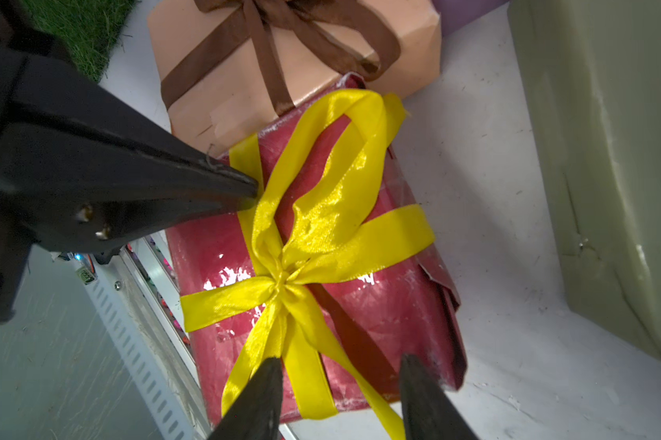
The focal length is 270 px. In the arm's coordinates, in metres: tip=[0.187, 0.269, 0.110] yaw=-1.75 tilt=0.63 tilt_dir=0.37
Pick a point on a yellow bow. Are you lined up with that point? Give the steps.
Yellow bow: pixel (280, 281)
Going straight down, the gripper lands at: (356, 349)
Gap right in the picture ~ -0.034 m
Gap up in the picture ~ 0.025 m
Picture right, in the arm's axes = (cos(yaw), sin(yaw)) = (cos(-1.75), sin(-1.75)) = (-0.178, -0.984)
Picture up, in the arm's axes = (-sin(yaw), cos(yaw)) = (0.984, -0.178)
Move = gap right * picture right + gap up * picture up = -0.034 * (-0.178, -0.984) + 0.025 * (0.984, -0.178) = (0.031, 0.029) m
Goal = tip + move = (0.187, 0.269) + (0.031, 0.029) = (0.218, 0.298) m
Distance to move = sqrt(0.031**2 + 0.029**2) = 0.042 m
Lined up (within 0.02 m)? 0.042 >= 0.02, so no
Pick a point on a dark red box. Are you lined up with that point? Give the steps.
Dark red box: pixel (393, 311)
Going straight down, the gripper lands at: (356, 349)
Gap right in the picture ~ 0.016 m
Gap up in the picture ~ 0.016 m
Picture right, in the arm's axes = (cos(yaw), sin(yaw)) = (cos(-1.75), sin(-1.75)) = (-0.178, -0.984)
Picture up, in the arm's axes = (-sin(yaw), cos(yaw)) = (0.984, -0.178)
Move = gap right * picture right + gap up * picture up = 0.016 * (-0.178, -0.984) + 0.016 * (0.984, -0.178) = (0.013, -0.019) m
Goal = tip + move = (0.187, 0.269) + (0.013, -0.019) = (0.200, 0.250) m
Distance to move = sqrt(0.013**2 + (-0.019)**2) = 0.023 m
Lined up (within 0.02 m)? 0.023 >= 0.02, so no
